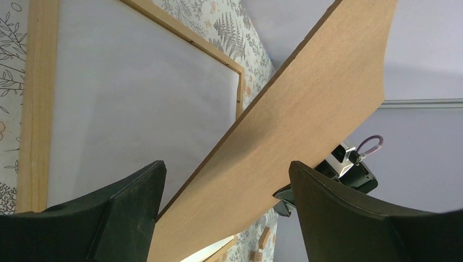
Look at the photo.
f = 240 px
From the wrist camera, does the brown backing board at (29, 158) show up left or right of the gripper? left
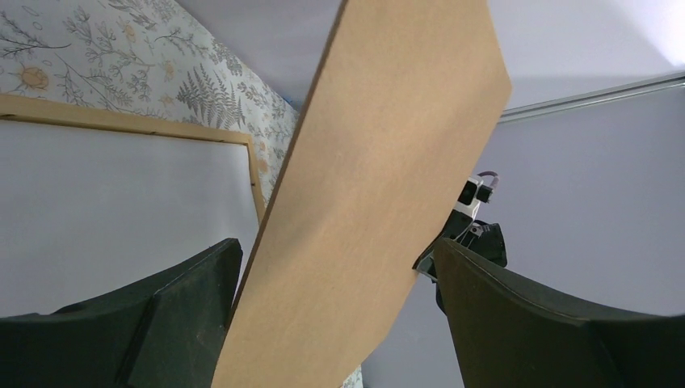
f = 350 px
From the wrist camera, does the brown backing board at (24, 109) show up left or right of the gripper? left
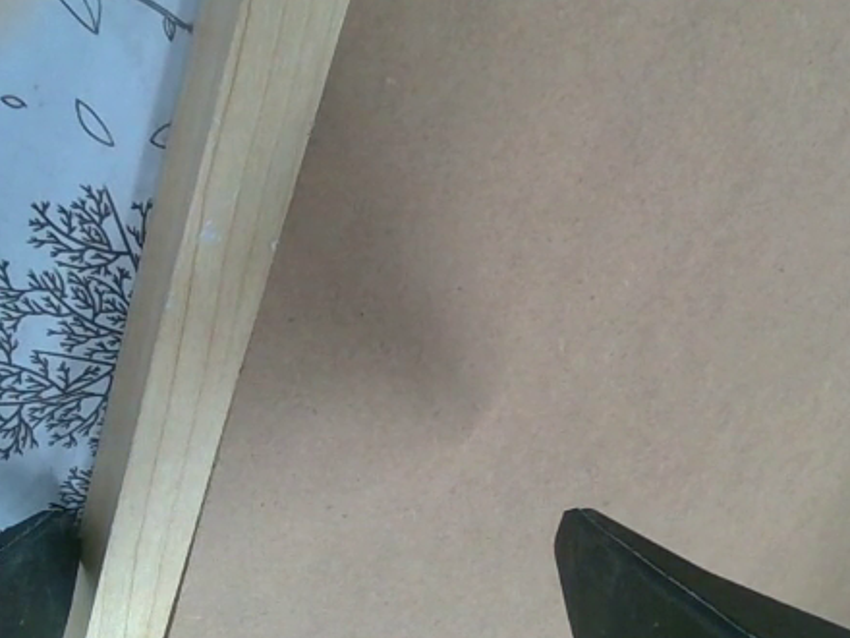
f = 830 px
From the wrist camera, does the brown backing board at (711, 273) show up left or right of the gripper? right
